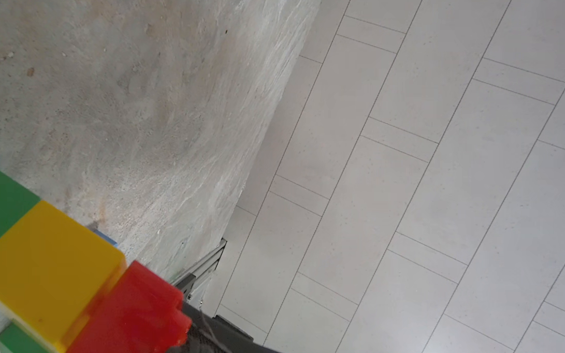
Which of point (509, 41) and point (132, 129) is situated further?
point (509, 41)

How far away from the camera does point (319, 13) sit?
28.71 inches

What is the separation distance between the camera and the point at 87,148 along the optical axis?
172 mm

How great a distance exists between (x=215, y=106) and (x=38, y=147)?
0.725 feet

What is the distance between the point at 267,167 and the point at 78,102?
2.011ft

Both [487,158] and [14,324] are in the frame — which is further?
[487,158]

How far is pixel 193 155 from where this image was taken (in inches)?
13.71

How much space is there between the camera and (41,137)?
136 mm

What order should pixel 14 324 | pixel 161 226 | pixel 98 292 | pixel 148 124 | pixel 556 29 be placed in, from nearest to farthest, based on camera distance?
1. pixel 98 292
2. pixel 14 324
3. pixel 148 124
4. pixel 161 226
5. pixel 556 29

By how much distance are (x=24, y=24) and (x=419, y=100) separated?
715mm

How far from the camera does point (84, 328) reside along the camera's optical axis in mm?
93

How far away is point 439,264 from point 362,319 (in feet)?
0.578

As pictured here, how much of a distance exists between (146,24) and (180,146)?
13.6cm

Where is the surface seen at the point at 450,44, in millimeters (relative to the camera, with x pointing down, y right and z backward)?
(-226, 288, -721)

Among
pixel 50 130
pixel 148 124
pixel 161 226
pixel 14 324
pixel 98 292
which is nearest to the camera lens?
pixel 98 292

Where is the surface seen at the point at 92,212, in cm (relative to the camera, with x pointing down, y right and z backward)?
(2.3, -12.3, -20.4)

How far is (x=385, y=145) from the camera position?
2.438ft

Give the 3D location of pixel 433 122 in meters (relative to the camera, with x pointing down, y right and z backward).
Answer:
(-0.095, 0.262, -0.734)

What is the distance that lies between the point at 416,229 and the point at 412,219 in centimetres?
1.9

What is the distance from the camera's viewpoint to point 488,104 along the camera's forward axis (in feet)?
2.380

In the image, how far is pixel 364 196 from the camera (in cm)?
75.4

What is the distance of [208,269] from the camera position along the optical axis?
27.82 inches
